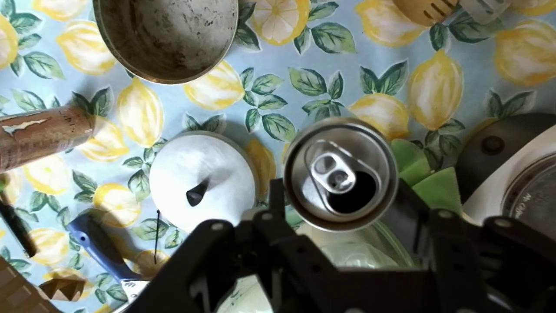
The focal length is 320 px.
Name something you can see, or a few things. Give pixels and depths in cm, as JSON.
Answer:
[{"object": "saucepan", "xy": [169, 34], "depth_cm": 40.6}, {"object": "pinkish can", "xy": [43, 137], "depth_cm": 37.2}]

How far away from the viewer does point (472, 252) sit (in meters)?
0.094

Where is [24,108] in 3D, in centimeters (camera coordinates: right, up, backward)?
(-36.8, 7.4, -46.1)

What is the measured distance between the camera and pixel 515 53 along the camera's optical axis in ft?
1.222

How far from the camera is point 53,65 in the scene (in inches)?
17.26

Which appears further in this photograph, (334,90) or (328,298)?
(334,90)

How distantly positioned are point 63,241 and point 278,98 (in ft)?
1.384

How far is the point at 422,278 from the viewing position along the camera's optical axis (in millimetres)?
92

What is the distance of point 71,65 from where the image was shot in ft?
1.429

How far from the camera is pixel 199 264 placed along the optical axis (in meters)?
0.096

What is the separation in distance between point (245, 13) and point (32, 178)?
40.9cm

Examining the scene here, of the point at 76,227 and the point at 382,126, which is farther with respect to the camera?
the point at 76,227

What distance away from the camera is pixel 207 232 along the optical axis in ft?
0.366

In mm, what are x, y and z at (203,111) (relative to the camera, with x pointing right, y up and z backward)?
(-103, 64, -431)

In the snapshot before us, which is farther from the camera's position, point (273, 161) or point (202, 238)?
point (273, 161)

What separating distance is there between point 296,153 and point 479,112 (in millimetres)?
338

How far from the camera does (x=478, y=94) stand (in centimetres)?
38.9

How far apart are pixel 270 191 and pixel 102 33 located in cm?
33.4
